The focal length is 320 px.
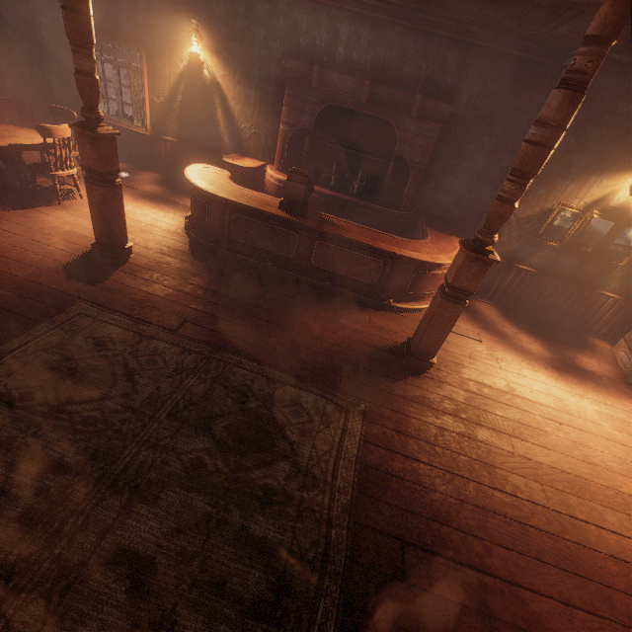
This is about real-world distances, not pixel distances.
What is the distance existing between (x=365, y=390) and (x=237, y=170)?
5406 mm

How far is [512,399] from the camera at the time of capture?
4.06 m

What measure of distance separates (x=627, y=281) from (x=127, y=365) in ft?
25.4

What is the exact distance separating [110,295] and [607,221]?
7422 mm

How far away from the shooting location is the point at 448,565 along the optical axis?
7.73 feet

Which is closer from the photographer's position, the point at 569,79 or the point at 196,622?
the point at 196,622

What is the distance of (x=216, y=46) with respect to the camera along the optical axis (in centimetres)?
623

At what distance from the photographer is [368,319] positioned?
188 inches

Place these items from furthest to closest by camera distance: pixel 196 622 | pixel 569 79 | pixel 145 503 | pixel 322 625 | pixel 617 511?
1. pixel 617 511
2. pixel 569 79
3. pixel 145 503
4. pixel 322 625
5. pixel 196 622

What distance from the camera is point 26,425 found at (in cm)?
244

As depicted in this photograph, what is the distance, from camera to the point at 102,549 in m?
1.96

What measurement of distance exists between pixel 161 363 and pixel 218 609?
207cm

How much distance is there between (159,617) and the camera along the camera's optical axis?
1780 millimetres

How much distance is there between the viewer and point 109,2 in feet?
20.6

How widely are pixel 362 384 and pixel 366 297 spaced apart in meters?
1.77

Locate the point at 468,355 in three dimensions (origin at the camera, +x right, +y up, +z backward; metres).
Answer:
(2.23, -0.58, -4.62)

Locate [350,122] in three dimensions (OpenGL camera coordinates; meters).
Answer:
(0.68, 3.86, -6.31)

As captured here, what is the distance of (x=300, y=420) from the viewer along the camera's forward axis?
3.03 metres

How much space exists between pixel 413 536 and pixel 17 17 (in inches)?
443

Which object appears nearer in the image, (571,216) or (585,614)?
(585,614)

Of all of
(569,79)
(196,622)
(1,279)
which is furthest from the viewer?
(1,279)

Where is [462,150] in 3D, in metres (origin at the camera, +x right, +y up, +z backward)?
(2.86, 3.22, -6.16)

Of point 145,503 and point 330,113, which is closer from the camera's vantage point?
point 145,503
